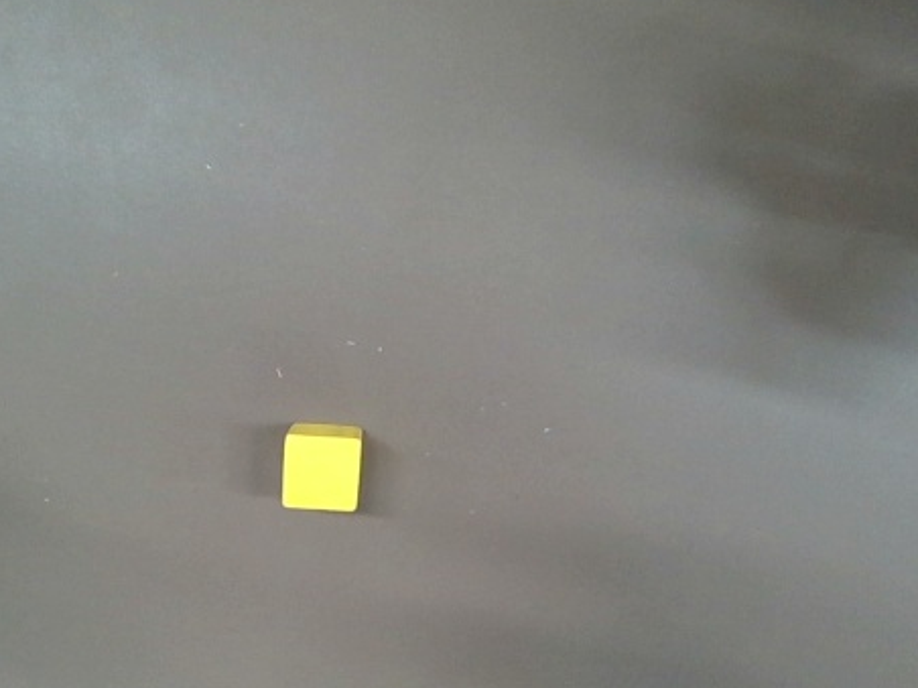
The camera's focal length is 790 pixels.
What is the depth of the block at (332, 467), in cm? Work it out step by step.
Actual size ~ 5.2 cm
Opposite edges: (284, 465), (363, 469)
Apparent size = sqrt((363 - 284)**2 + (469 - 465)**2) = 79 px
Distance = focal length * actual size / apparent size = 790 * 5.2 / 79 = 52.0 cm
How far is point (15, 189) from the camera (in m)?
0.52
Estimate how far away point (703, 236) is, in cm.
53.2
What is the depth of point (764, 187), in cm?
52.5
